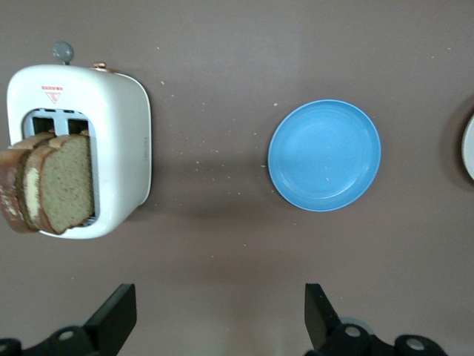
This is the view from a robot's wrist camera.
If a left-to-right scan line sweeps across the photo, does it pass the gripper after or before the toaster seen at x=69, y=99?
After
Does a band rising from the image's bottom edge touch the bread slice seen at x=58, y=176 before it touches the toaster seen at x=69, y=99?
Yes
Taking image rows numbered from the top, is the row of the toaster seen at x=69, y=99 minus the row of the bread slice seen at x=58, y=176 negative or positive?
Negative
